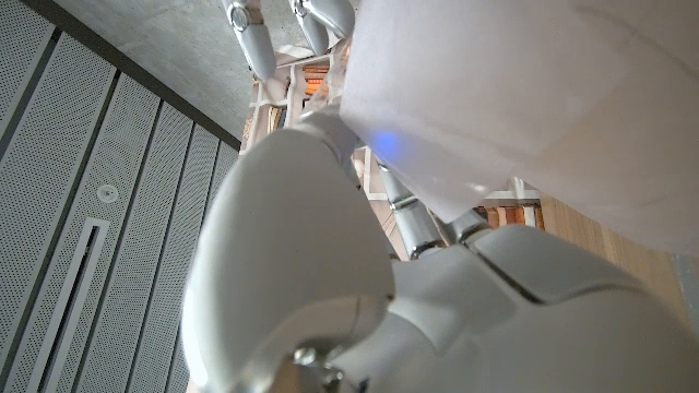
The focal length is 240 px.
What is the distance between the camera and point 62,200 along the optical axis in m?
0.916

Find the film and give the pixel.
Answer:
(513,98)

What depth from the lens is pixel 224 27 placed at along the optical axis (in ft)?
3.267

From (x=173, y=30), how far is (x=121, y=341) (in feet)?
4.084

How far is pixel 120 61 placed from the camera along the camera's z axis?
1117 mm

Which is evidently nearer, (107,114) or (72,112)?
(72,112)

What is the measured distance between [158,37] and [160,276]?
40.09 inches

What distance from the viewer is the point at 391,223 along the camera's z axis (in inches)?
24.16

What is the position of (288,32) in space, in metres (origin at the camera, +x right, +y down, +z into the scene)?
(-0.223, -0.636, 0.986)

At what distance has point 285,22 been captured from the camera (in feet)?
3.118

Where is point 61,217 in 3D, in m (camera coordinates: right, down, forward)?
(-1.056, 0.052, 0.911)

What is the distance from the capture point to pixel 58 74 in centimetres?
92.6

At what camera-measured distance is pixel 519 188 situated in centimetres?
54.5

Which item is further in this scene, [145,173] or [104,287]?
[145,173]

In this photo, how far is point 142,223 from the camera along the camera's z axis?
45.84 inches

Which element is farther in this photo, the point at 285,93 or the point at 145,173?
the point at 145,173

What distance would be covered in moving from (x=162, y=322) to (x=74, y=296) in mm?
378

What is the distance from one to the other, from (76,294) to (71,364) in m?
0.234
